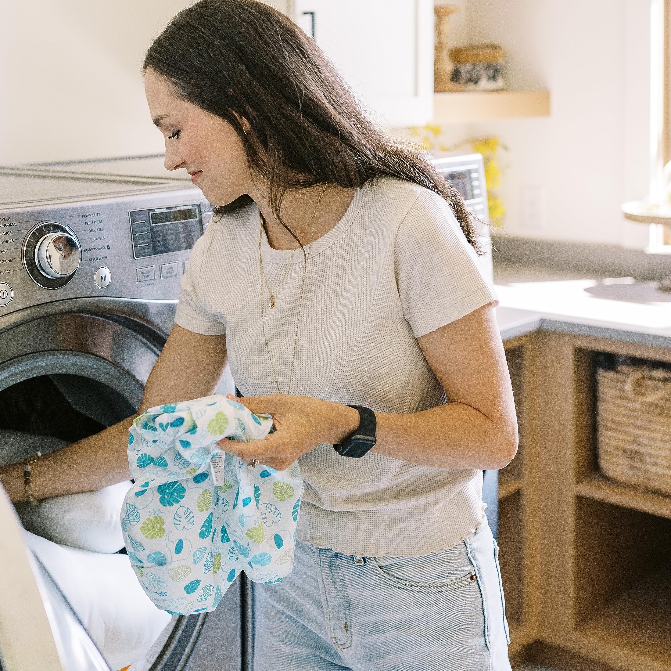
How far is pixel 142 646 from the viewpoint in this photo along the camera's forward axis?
1.14m

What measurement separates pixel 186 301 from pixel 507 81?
6.03 feet

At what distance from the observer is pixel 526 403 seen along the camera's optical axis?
81.3 inches

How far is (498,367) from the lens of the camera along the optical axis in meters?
0.98

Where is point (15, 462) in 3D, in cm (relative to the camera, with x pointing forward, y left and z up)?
(116, 41, -16)

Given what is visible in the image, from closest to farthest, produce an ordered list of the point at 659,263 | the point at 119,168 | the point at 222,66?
the point at 222,66 < the point at 119,168 < the point at 659,263

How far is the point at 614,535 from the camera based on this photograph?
7.25 feet

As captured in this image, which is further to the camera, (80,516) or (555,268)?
(555,268)

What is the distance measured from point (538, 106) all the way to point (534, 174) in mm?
207

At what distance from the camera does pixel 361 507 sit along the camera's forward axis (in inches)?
40.6

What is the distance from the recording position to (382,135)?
1.09m

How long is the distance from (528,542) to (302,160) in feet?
4.57

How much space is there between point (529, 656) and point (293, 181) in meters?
1.66

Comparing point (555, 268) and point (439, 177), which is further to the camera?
point (555, 268)

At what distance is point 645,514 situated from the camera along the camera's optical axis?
91.9 inches

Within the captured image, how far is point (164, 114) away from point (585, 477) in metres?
1.46

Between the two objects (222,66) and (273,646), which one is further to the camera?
(273,646)

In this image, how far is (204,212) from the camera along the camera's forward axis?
1.25 meters

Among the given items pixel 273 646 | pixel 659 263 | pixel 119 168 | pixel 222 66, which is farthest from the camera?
pixel 659 263

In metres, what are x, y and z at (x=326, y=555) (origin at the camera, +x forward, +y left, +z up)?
(1.05, 0.01, -0.26)

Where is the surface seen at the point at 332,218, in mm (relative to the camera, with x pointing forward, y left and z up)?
(1050, 3, 136)

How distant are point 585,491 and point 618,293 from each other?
508 millimetres

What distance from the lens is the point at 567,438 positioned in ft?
6.71
